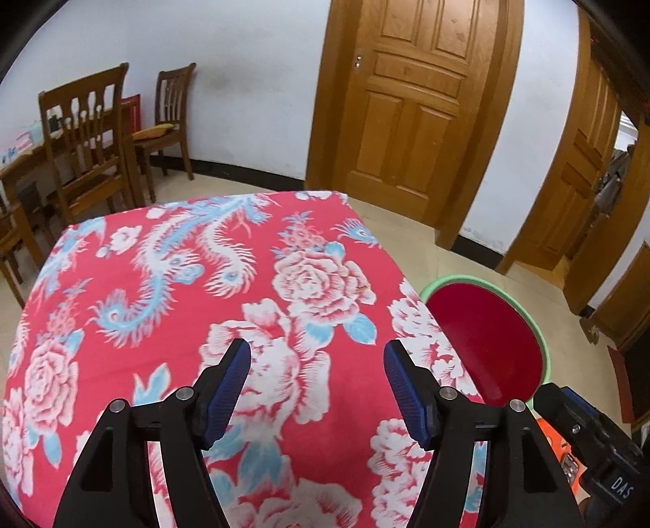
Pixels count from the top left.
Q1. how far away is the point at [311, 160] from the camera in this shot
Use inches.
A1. Maybe 53.9 inches.

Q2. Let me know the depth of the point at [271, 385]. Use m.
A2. That's 0.196 metres.

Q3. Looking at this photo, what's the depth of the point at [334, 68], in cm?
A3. It's about 97.0 centimetres away.

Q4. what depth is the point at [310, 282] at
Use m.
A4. The depth is 0.288 metres.

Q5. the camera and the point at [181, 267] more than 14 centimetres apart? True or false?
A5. true

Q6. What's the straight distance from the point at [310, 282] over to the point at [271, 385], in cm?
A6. Just about 12.9 centimetres.

